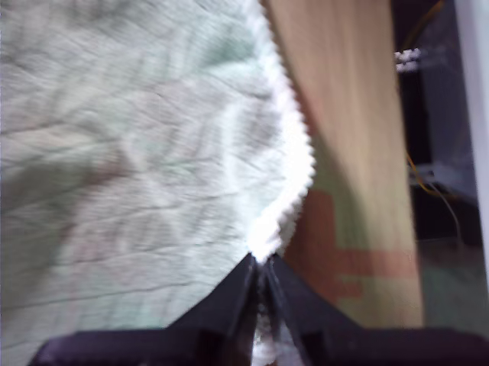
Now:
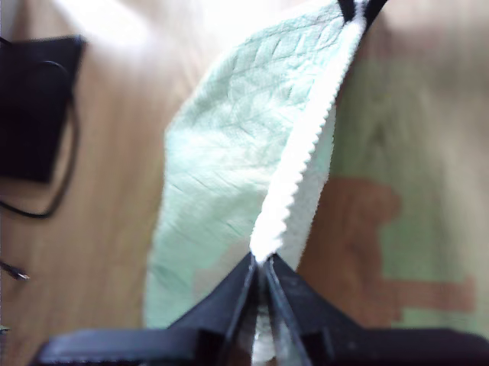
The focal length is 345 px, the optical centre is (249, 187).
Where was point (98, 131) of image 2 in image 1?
out of view
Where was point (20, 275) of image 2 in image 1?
out of view
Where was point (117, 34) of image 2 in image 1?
out of view
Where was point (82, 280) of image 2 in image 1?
out of view
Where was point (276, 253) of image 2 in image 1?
moved
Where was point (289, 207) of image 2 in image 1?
moved
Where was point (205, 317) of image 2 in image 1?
on the gripper
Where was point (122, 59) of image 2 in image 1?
out of view
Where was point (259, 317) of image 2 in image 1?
moved
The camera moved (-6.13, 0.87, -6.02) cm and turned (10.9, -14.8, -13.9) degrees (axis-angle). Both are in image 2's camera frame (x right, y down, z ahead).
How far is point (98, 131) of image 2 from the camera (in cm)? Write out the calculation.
In image 1: out of view, so can't triangulate
Depth ≈ 36.9 cm
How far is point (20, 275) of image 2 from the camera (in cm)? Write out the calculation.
In image 1: out of view, so can't triangulate
Depth ≈ 38.1 cm
